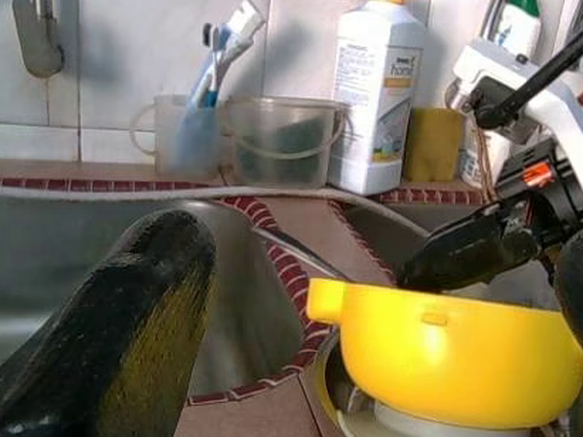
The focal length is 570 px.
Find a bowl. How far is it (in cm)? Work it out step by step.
Position in the image: (444, 359)
Edges: (341, 344), (581, 378)
Size in pixels = sqrt((581 - 341)^2 + (378 - 344)^2) = 242 px
Real size ≈ 9.8 cm
Distance = focal length * real size / size in pixels = 570 * 9.8 / 242 = 23.1 cm
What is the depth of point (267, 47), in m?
0.651
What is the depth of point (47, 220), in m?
0.545
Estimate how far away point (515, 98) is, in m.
0.251
